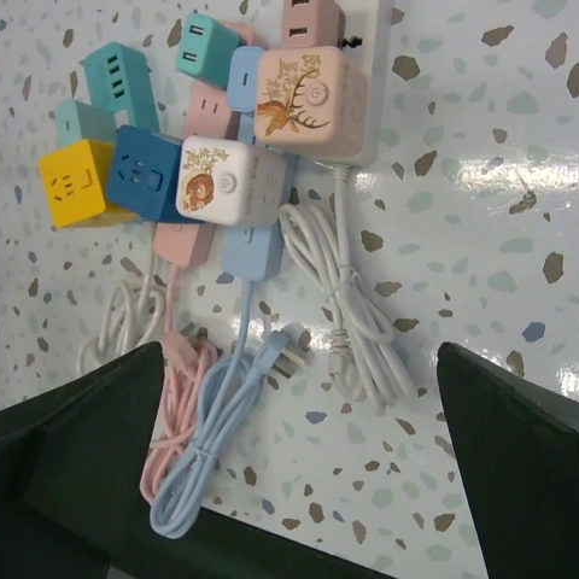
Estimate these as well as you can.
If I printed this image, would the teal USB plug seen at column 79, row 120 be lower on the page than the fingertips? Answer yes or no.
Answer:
no
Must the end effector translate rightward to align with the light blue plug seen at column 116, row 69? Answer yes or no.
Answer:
no
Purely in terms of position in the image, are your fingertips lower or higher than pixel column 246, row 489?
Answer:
higher
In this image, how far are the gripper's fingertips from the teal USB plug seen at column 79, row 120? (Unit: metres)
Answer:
around 0.344 m
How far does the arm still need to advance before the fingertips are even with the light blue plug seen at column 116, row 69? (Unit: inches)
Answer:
around 13.6 in
